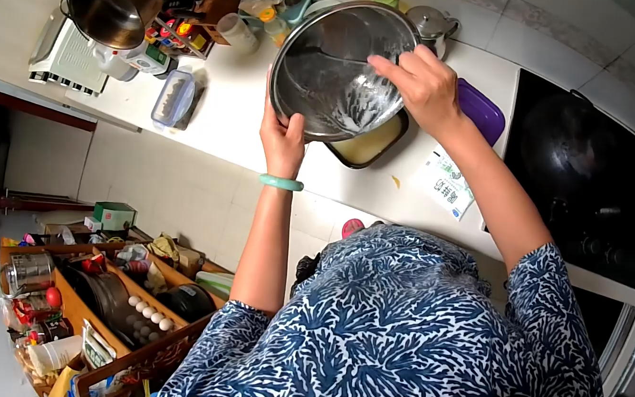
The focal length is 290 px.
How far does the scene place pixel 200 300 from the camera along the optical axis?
111.7 centimetres

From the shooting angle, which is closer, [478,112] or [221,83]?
[478,112]

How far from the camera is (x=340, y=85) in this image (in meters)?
0.49

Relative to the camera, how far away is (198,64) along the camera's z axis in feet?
2.70

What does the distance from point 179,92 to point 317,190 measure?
495 millimetres

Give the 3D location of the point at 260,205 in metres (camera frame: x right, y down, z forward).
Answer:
(-0.081, 0.011, 0.414)

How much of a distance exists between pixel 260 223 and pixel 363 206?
354mm

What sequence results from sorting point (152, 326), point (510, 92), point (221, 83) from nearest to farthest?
point (510, 92), point (221, 83), point (152, 326)

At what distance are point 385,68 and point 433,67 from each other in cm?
5.6

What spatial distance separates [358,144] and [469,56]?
16.43 inches

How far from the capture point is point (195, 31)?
738 mm

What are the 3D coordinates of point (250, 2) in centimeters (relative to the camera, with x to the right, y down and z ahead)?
(-19.8, -54.6, 67.0)

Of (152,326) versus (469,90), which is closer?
(469,90)

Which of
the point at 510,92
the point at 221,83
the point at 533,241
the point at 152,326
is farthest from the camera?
the point at 152,326

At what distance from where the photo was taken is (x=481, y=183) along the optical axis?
0.33 m

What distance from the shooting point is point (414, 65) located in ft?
0.98

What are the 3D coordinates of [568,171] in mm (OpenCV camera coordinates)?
(526, -54, 442)

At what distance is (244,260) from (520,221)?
0.39 metres

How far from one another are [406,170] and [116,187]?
7.350 ft

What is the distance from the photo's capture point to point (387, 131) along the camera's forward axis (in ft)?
1.91

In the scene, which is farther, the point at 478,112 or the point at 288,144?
the point at 478,112

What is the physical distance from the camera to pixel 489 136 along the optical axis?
2.047ft

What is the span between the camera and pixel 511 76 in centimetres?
60.7
